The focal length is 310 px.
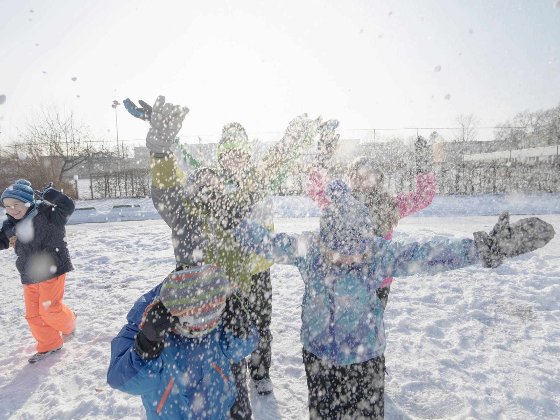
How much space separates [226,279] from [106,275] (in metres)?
4.45

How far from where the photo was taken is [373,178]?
241 cm

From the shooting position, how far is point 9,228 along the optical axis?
2.90 meters

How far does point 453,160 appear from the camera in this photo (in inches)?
833

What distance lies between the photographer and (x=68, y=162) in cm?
1827

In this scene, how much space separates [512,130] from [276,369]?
29.2m

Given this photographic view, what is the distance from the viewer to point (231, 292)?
5.55 feet

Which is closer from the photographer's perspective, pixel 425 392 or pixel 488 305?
pixel 425 392

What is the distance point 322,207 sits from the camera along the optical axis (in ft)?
8.43

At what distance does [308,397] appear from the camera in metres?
1.87

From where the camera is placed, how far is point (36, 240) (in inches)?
113

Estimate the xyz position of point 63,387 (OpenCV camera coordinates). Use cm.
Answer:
(-179, 146, 249)

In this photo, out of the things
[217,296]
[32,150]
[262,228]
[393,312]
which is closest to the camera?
[217,296]

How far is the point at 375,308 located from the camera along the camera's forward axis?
1727 mm

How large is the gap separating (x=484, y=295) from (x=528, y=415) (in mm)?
2236

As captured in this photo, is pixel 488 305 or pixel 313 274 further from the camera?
pixel 488 305

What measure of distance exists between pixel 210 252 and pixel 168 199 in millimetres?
423

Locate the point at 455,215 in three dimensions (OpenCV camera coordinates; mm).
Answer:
(6084, 187, 10736)

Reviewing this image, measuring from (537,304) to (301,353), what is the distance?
3.10 meters

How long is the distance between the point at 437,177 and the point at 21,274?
16930mm

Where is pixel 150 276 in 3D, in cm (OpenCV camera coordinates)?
(-213, 110, 498)

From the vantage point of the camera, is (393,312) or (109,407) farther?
(393,312)

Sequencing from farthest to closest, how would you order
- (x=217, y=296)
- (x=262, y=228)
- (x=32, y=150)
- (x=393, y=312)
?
(x=32, y=150) > (x=393, y=312) > (x=262, y=228) > (x=217, y=296)
